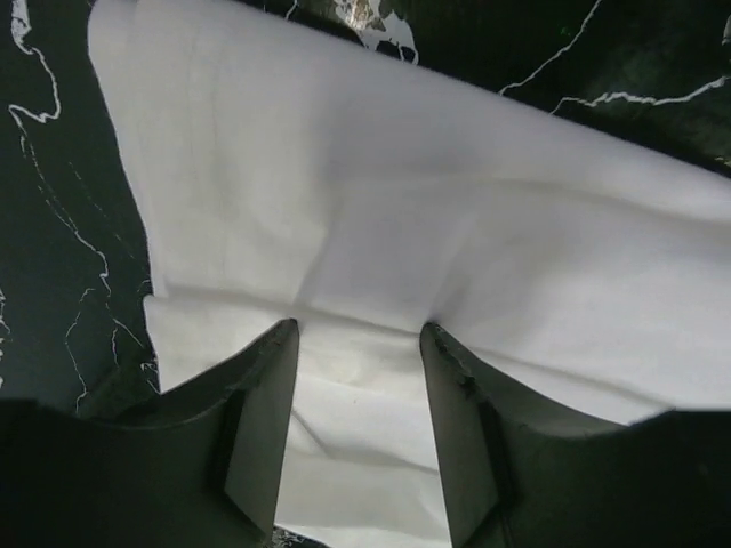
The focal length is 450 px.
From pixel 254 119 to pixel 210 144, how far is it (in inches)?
0.67

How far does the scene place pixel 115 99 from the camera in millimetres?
126

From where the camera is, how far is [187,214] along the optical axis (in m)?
0.145

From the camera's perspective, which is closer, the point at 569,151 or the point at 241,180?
the point at 569,151

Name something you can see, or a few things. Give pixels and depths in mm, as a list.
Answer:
- flat cloth [400,194]: 128 mm

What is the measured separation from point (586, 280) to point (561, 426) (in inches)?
2.95

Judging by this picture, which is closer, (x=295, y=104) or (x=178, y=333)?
(x=295, y=104)

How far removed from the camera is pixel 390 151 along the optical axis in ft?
0.393

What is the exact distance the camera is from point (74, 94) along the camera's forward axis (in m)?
0.129

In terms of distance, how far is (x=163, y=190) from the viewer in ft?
0.464

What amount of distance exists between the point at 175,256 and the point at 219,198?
1.28 inches

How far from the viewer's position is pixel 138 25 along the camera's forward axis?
0.371 feet

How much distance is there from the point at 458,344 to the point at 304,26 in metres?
0.091

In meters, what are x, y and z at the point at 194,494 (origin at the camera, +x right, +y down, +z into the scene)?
(-0.024, 0.030, 0.061)

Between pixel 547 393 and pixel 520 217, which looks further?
pixel 547 393

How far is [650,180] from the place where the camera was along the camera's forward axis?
110mm

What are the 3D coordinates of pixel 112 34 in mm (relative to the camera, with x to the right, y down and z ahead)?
(-67, -64, 116)

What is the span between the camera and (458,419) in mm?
101
